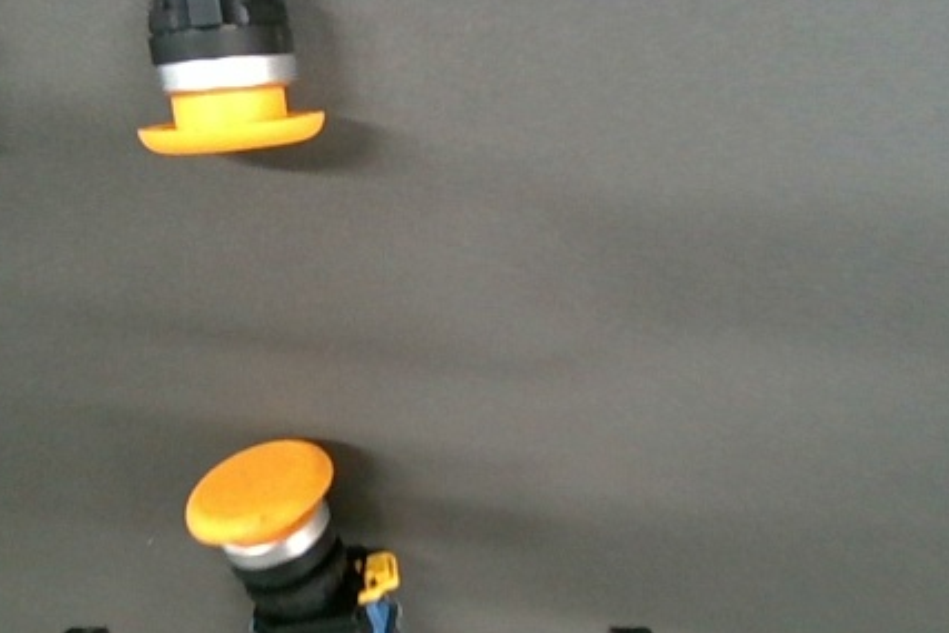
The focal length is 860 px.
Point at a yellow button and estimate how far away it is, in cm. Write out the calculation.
Location: (263, 491)
Edges: (192, 493), (327, 493)
Span in the image = 327 - 192 = 135 px
Physical span: about 3.6 cm
Depth = focal length * physical span / span in the image = 860 * 3.6 / 135 = 22.9 cm
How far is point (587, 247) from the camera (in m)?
0.21
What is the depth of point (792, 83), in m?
0.19
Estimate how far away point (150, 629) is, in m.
0.27
